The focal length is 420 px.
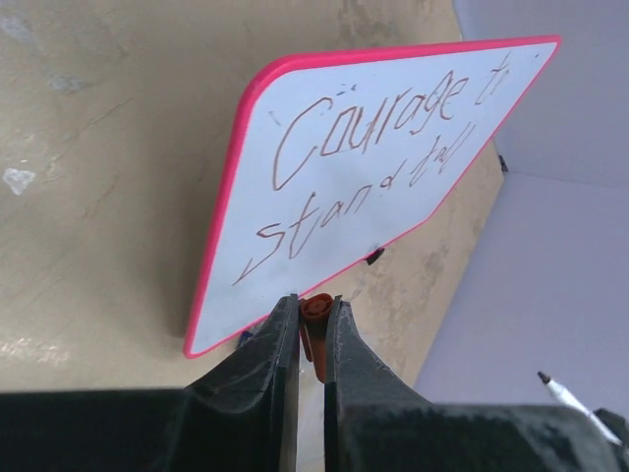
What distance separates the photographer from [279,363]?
93 millimetres

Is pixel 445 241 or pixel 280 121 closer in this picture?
pixel 280 121

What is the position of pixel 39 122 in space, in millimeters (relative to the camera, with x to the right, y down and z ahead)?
(-179, -74, 284)

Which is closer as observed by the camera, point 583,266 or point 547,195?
point 583,266

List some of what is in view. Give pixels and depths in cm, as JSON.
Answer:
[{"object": "small orange cap", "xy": [315, 314], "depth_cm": 14.4}]

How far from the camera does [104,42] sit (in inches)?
11.81

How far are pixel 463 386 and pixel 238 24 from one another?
2.448ft

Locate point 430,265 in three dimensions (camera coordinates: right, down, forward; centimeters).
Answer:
(21.6, 5.4, 77.0)

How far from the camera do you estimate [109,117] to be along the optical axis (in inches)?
12.37

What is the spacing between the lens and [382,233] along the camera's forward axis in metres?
0.518

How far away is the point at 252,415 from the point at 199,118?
341 mm

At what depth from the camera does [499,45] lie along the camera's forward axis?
33.7 centimetres

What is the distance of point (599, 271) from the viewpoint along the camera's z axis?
0.780 metres

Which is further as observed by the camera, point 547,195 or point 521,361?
point 547,195

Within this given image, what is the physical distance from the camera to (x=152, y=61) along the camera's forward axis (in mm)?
327

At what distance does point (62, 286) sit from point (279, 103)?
0.740ft

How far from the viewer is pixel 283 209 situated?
0.292m

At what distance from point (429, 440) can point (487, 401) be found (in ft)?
2.838
